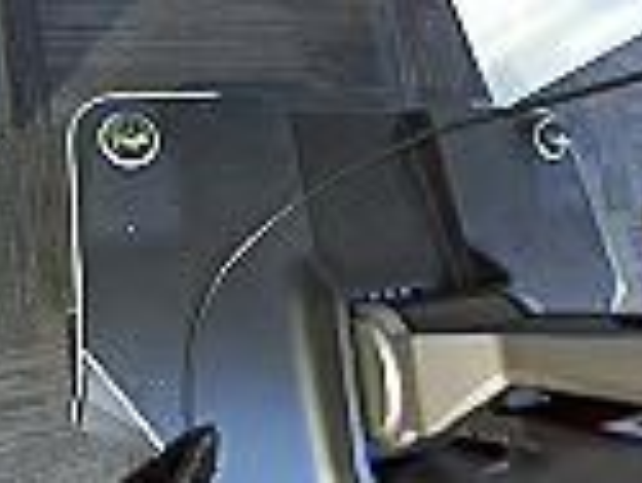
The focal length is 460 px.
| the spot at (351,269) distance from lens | 51.7 cm. |
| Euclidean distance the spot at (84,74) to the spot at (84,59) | 2.5 cm. |
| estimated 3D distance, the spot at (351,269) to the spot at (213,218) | 16.6 cm. |
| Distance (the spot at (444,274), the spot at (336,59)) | 51.4 cm. |
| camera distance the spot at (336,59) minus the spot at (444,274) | 32.0 cm. |
